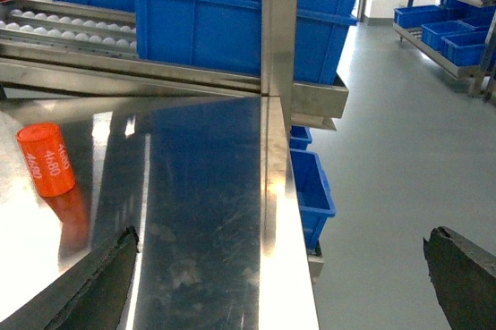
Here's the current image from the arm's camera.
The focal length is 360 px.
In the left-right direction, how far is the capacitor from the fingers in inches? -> Left 10 in
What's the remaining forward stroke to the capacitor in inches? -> 11 in
